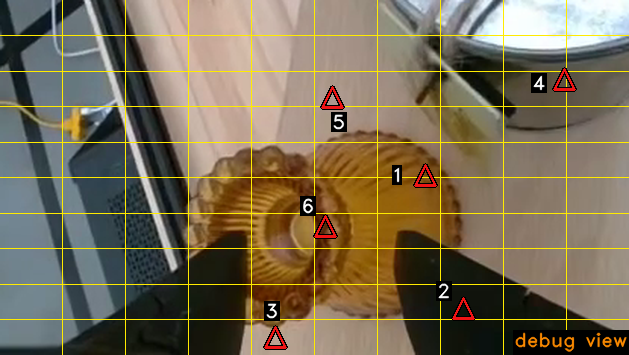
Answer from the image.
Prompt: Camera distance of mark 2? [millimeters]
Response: 76 millimeters

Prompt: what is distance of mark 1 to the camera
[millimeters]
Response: 163 millimeters

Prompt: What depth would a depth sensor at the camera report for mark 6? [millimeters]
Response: 110 millimeters

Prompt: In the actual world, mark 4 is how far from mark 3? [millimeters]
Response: 144 millimeters

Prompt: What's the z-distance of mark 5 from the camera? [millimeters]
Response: 196 millimeters

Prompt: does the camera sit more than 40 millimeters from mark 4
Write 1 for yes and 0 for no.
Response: 1

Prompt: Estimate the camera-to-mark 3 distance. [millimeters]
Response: 199 millimeters

